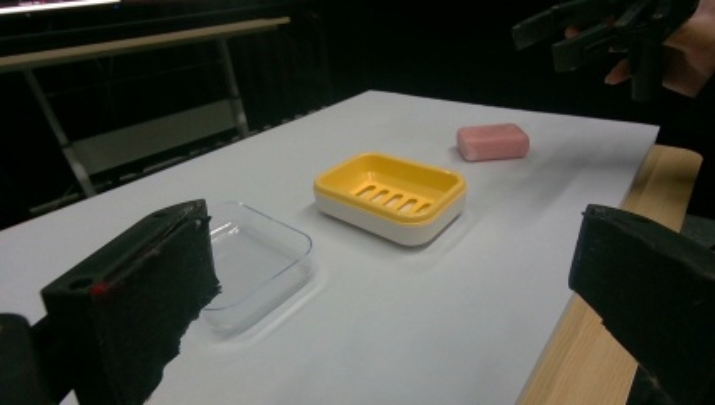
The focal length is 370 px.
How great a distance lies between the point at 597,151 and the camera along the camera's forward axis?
444 millimetres

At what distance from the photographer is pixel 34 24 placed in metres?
1.22

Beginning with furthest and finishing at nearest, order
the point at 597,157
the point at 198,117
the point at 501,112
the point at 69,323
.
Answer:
the point at 198,117, the point at 501,112, the point at 597,157, the point at 69,323

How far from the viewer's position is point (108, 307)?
56 mm

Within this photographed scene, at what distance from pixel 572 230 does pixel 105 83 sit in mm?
1784

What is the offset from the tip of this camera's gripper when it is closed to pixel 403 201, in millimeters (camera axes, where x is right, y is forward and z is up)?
(36, 240, 7)

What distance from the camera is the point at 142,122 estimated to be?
5.369 feet

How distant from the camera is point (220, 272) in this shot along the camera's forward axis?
30.3cm

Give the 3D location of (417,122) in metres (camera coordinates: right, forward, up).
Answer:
(0.098, 0.583, 0.127)

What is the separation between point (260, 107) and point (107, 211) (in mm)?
1606

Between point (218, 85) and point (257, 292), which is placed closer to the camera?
point (257, 292)

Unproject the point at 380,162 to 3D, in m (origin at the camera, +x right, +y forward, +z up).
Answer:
(0.026, 0.391, 0.042)

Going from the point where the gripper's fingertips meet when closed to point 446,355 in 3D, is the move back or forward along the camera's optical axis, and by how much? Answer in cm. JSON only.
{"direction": "forward", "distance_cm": 10.8}

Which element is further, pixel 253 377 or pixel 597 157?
pixel 597 157

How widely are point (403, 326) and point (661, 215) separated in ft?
0.89

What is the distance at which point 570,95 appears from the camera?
76.1 cm

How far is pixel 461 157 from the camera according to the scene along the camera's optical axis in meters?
0.46

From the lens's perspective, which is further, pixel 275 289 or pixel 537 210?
pixel 537 210

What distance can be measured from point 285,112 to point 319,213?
5.701 feet

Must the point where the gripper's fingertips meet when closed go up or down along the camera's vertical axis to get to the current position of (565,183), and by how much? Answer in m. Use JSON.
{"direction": "up", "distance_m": 0.026}

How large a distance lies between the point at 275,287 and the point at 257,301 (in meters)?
0.02

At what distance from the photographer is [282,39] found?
1.83m

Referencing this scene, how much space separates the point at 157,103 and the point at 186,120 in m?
0.14

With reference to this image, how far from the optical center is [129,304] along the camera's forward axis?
61 mm

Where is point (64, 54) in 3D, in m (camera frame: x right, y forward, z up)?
(-0.919, 1.144, 0.465)

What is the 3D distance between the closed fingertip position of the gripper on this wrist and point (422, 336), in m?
0.15

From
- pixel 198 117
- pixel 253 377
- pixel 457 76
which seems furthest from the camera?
pixel 198 117
